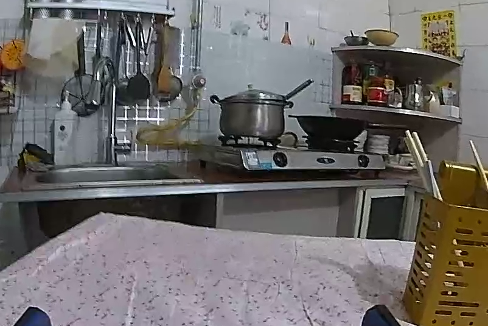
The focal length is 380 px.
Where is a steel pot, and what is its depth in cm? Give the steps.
Location: (253, 113)
Edges: (261, 90), (267, 139)
Size in the image = sqrt((267 - 261)**2 + (139 - 90)**2) = 49 px
Real size ~ 17.9 cm
Depth = focal length * real size / size in the image = 380 * 17.9 / 49 = 138.8 cm
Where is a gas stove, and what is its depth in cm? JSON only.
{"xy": [250, 156], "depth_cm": 118.6}
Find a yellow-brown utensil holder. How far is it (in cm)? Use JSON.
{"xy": [479, 269], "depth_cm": 29.3}
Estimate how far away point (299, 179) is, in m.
1.222
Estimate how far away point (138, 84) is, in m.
1.349
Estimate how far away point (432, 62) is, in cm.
167.5
